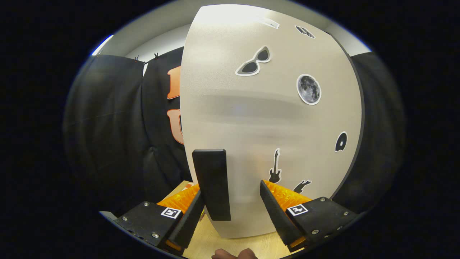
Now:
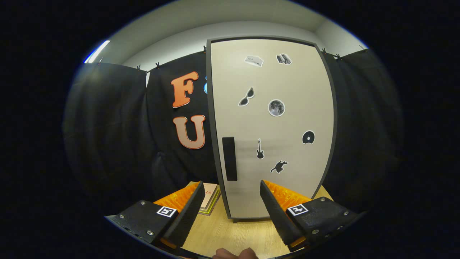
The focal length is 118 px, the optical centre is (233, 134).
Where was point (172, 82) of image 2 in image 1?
[169, 72]
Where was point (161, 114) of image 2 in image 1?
[155, 106]
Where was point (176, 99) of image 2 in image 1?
[172, 90]
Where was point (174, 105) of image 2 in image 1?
[168, 97]
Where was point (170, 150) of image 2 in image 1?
[163, 145]
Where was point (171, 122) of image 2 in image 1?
[165, 115]
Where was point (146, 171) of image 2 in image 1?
[137, 168]
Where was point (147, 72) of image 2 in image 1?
[145, 63]
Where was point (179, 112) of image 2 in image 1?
[173, 104]
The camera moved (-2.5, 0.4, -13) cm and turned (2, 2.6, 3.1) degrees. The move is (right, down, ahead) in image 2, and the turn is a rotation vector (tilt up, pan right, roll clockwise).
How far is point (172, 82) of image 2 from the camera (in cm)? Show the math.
Same point in image 1: (169, 72)
Lens distortion: too large to triangulate
Depth by eye ≈ 70.8 cm
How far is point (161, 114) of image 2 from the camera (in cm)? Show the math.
Same point in image 1: (155, 106)
Lens distortion: too large to triangulate
Depth by eye ≈ 78.0 cm
